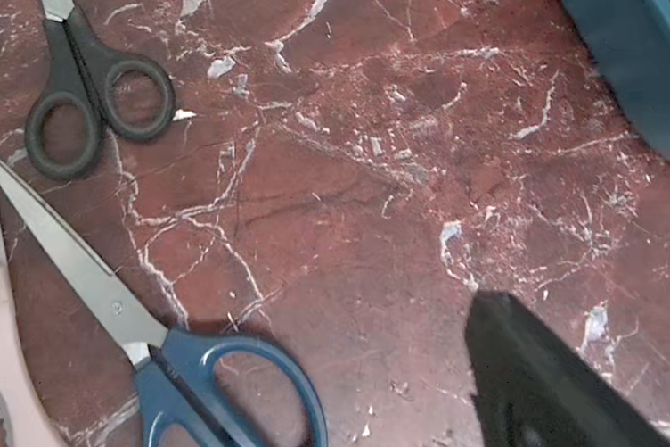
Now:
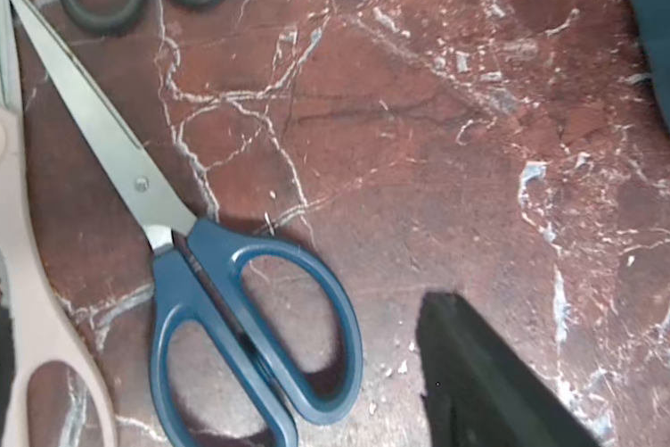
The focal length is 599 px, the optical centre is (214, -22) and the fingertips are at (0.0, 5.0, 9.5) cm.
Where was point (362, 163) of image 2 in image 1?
[305, 251]
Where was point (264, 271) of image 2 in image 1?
[234, 366]
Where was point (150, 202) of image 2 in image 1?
[125, 322]
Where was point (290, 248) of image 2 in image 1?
[253, 341]
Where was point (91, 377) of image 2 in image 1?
out of view
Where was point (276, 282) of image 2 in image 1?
[246, 374]
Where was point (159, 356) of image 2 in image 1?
out of view
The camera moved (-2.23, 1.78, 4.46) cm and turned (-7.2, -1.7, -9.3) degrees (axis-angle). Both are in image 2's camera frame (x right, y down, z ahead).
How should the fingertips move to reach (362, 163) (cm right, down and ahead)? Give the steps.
Same point in image 1: (305, 251)
Lens distortion: small
With the camera's turn undone = (305, 251) rotated by (7.2, 1.7, 9.3) degrees = (281, 177)
Disparity in x = 281 − 362 = -81 px
Pixels from centre = 281 − 214 = 67 px
Depth = (focal length × move right − pixels from centre × move ahead) ÷ disparity = (599 × (-2.23) − 67 × 4.46) ÷ (-81) = (-1335.77 − 298.82) ÷ (-81) = -1634.59 ÷ (-81) = 20.2 cm
Right of the camera ≈ 5.0 cm
Down from the camera ≈ 5.9 cm
From the fingertips = (right, down, depth) − fingertips = (5.0, 5.9, 20.2) − (0.0, 5.0, 9.5) = (5.0, 0.9, 10.7) cm
If I closed now, would that point be between the fingertips? no
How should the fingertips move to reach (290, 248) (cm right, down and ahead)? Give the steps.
Same point in image 1: (253, 341)
Lens distortion: small
With the camera's turn undone = (253, 341) rotated by (7.2, 1.7, 9.3) degrees = (218, 248)
Disparity in x = 218 − 290 = -72 px
Pixels from centre = 218 − 214 = 4 px
Depth = (focal length × move right − pixels from centre × move ahead) ÷ disparity = (599 × (-2.23) − 4 × 4.46) ÷ (-72) = (-1335.77 − 17.84) ÷ (-72) = -1353.61 ÷ (-72) = 18.8 cm
Right of the camera ≈ 2.4 cm
Down from the camera ≈ 8.0 cm
From the fingertips = (right, down, depth) − fingertips = (2.4, 8.0, 18.8) − (0.0, 5.0, 9.5) = (2.4, 3.0, 9.3) cm
If I closed now, would that point be between the fingertips? no
